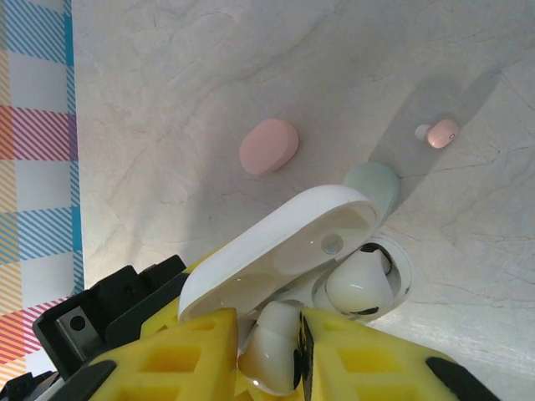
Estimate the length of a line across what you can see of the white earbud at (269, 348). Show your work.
True size ≈ 1.4 cm
Edges: (247, 348), (296, 348)
Size in the image = 296 − 247 = 49 px
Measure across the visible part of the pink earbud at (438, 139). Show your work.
True size ≈ 1.6 cm
Edges: (435, 125), (441, 147)
Size in the image = √((441 − 435)² + (147 − 125)²) = 23 px
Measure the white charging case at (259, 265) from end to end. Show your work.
True size ≈ 5.6 cm
Edges: (178, 318), (366, 197)
Size in the image = √((366 − 178)² + (318 − 197)²) = 224 px
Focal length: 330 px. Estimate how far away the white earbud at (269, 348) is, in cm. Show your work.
Depth = focal length × true size / size in the image = 330 × 1.4 / 49 = 9.4 cm
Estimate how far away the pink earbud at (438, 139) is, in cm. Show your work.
Depth = focal length × true size / size in the image = 330 × 1.6 / 23 = 23.0 cm
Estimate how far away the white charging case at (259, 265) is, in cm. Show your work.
Depth = focal length × true size / size in the image = 330 × 5.6 / 224 = 8.2 cm
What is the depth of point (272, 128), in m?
0.295
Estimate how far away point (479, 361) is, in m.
0.235
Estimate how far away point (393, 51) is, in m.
0.253
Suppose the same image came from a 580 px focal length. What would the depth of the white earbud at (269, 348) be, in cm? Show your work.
Depth = focal length × true size / size in the image = 580 × 1.4 / 49 = 16.6 cm
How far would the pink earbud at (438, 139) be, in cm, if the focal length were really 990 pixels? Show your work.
Depth = focal length × true size / size in the image = 990 × 1.6 / 23 = 68.9 cm
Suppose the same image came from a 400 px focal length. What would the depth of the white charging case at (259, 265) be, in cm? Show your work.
Depth = focal length × true size / size in the image = 400 × 5.6 / 224 = 10.0 cm
